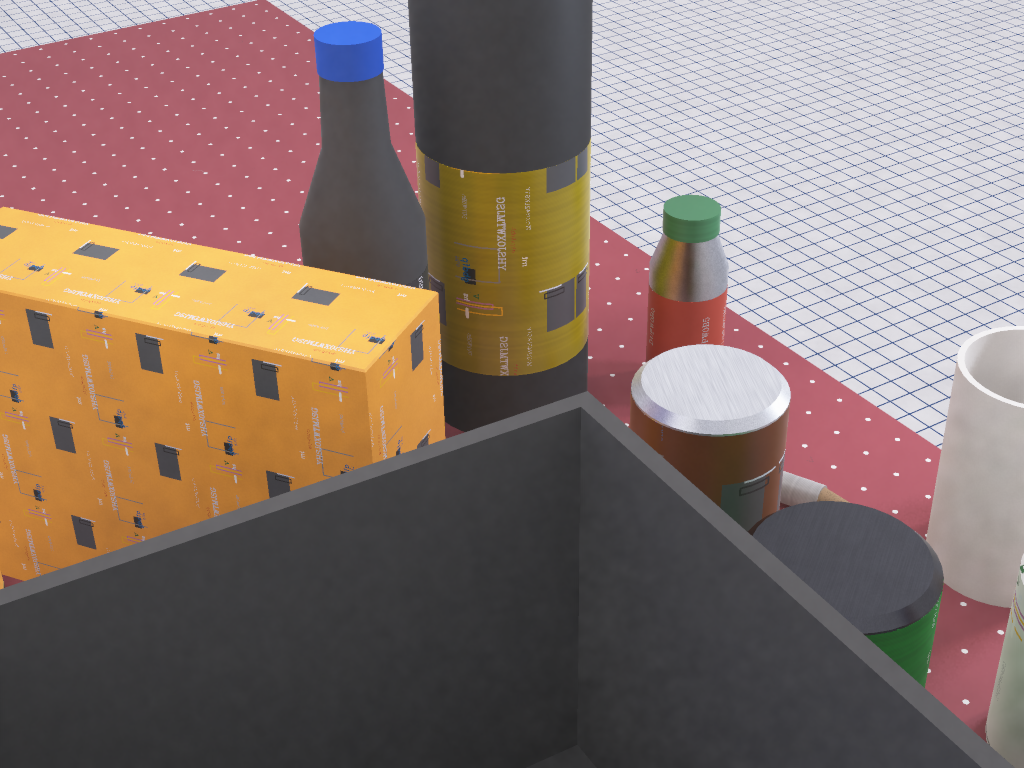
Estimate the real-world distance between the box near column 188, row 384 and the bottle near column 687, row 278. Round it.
29 cm
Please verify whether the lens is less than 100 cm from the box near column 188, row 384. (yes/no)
yes
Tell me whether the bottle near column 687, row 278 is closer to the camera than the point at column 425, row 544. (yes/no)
no
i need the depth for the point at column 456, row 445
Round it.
51 cm
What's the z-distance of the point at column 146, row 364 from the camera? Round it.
61 cm
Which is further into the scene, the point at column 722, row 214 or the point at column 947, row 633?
the point at column 722, row 214
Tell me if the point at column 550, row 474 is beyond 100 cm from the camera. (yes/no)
no
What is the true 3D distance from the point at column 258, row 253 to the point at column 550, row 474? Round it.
50 cm
